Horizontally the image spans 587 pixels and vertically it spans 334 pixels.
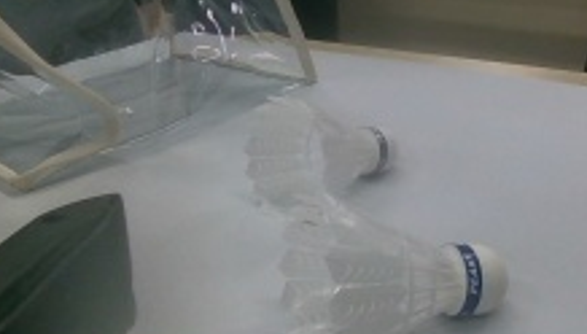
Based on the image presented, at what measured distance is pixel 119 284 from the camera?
0.087 meters

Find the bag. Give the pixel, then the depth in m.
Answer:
(63,28), 0.342 m

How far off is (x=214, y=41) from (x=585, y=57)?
1257 mm

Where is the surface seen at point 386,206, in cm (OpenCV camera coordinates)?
(4.7, 2.0, 29.0)

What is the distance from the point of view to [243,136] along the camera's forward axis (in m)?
0.399

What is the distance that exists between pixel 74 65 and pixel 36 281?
31.1cm

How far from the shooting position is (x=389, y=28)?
5.870ft

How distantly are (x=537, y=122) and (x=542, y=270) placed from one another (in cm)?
16.5

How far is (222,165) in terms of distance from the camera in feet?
1.181

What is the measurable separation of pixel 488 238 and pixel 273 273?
96mm

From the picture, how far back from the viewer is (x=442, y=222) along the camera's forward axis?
27.0 centimetres

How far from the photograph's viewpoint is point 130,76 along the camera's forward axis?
0.403m

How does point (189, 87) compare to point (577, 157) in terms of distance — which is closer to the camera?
point (577, 157)

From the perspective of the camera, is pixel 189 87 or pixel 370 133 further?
pixel 189 87

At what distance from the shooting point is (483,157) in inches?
12.88

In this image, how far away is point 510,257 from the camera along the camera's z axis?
0.238 metres

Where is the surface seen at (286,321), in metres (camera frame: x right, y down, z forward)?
(-0.002, 0.058, 0.220)

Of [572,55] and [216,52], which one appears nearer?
[216,52]
